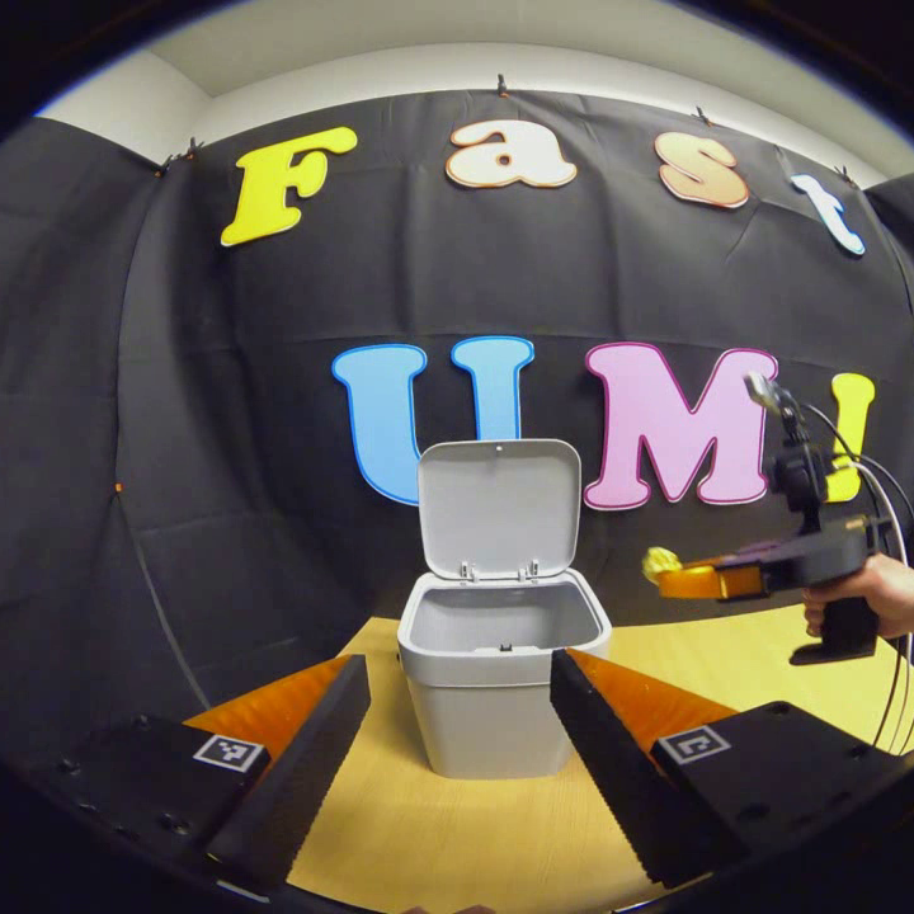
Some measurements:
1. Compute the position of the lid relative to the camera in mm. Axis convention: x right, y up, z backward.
(49, -24, -480)
